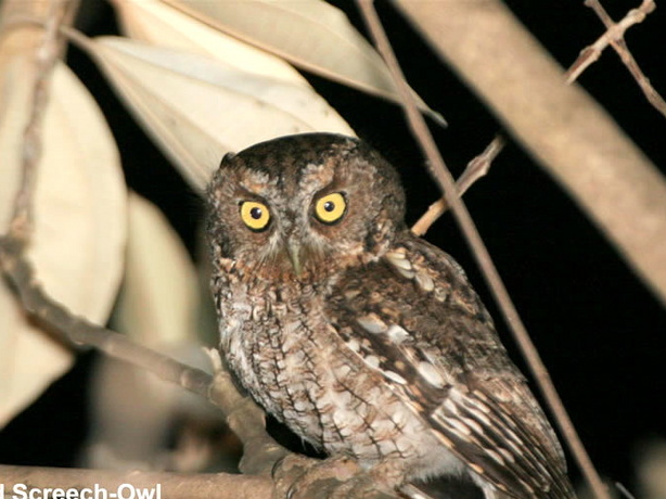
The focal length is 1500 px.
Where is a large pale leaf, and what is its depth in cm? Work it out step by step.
Position in the image: (53, 246)
Edges: (1, 425), (66, 67)
Size in the image = sqrt((66 - 1)**2 + (425 - 67)**2) = 364 px
Actual size ~ 10.9 cm
Depth = focal length * actual size / size in the image = 1500 * 10.9 / 364 = 44.9 cm
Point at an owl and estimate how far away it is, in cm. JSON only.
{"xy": [373, 335], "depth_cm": 53.1}
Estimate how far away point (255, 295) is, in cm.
56.5
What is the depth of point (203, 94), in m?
0.45
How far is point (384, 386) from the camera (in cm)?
53.2
